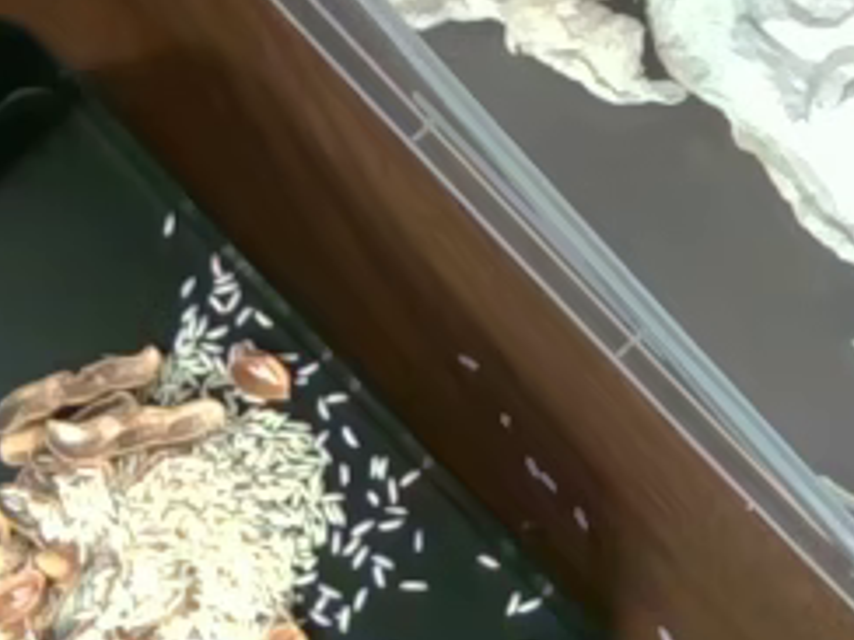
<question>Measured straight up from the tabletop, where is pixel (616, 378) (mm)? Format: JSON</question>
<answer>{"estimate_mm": 0}</answer>
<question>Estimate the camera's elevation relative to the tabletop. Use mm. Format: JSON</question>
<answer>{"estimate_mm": 330}</answer>
